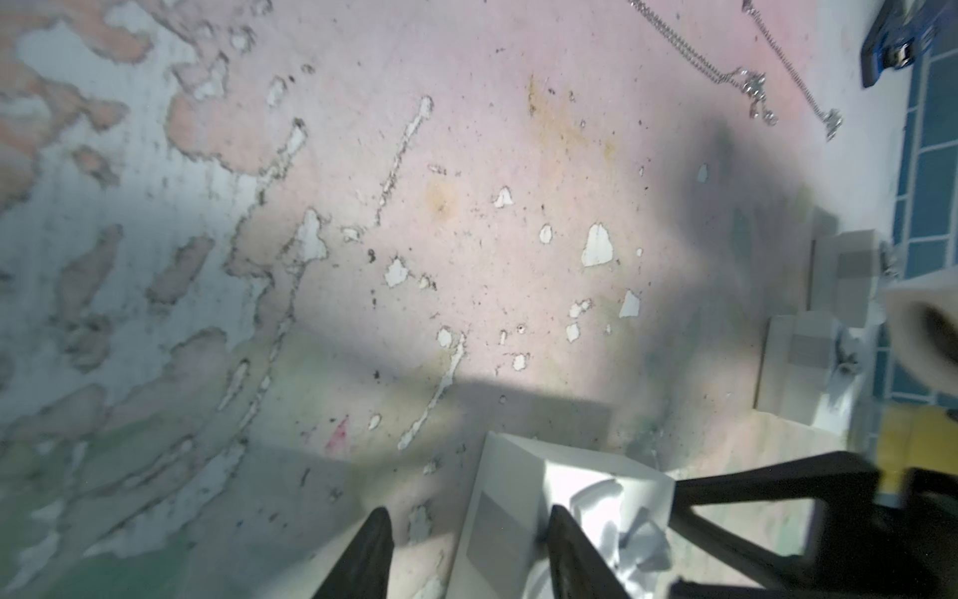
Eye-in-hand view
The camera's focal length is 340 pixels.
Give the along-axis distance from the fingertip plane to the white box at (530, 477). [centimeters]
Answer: Roughly 0.7 centimeters.
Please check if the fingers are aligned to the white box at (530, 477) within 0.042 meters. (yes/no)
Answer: Yes.
